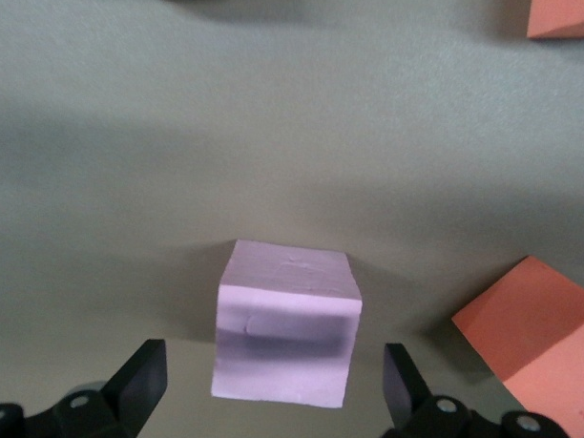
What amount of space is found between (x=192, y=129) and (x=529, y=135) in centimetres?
18.1

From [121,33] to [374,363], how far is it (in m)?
0.23

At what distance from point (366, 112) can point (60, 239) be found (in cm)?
18.4

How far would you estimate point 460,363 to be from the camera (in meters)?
0.24

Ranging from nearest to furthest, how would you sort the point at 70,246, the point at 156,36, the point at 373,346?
the point at 156,36
the point at 70,246
the point at 373,346

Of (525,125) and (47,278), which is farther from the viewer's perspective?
(47,278)

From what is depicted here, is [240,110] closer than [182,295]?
Yes

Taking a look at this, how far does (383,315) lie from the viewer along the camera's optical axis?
0.23m

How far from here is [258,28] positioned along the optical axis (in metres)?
0.18

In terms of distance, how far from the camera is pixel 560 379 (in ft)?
0.56

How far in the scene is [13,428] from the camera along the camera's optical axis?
0.10 meters

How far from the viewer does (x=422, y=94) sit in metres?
0.19

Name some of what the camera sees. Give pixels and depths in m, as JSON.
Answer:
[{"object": "pink block", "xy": [287, 323], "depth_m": 0.159}]

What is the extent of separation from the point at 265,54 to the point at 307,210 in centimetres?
8.3

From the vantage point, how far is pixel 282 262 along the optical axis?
0.19 m

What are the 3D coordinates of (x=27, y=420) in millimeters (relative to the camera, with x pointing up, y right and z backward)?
(-56, -74, -104)

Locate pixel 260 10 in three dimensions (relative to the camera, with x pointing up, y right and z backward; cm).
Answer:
(10.0, -1.5, -17.8)

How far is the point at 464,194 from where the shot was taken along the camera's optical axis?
0.675ft
